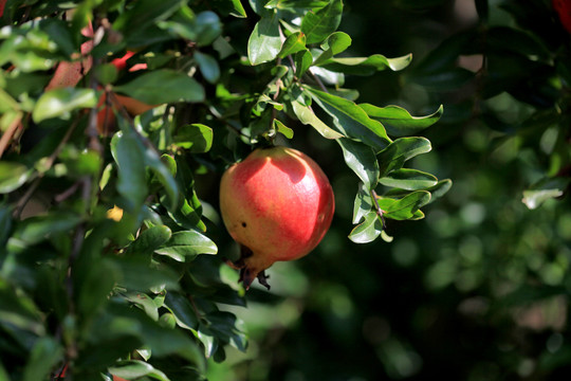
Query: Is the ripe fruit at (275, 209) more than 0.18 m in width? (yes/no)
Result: no
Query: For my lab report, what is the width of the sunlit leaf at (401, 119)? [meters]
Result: 0.020 m
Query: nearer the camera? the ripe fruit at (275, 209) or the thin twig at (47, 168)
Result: the thin twig
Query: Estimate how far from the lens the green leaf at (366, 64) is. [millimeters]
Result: 733 mm
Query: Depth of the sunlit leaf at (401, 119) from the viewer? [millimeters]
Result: 707 mm
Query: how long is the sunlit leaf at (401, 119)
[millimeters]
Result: 56 mm
